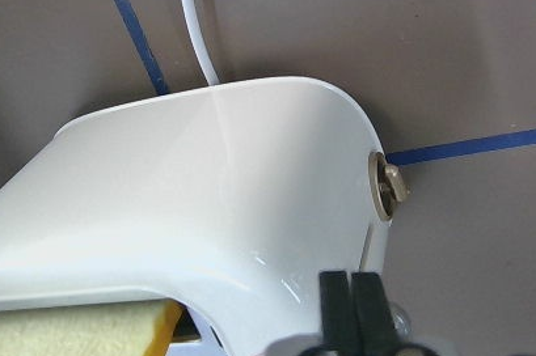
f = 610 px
Can you see the small knob? Answer yes or no. -> Yes.
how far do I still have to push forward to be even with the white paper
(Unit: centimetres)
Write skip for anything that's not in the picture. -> skip
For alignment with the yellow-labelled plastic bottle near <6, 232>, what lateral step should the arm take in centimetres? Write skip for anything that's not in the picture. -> skip
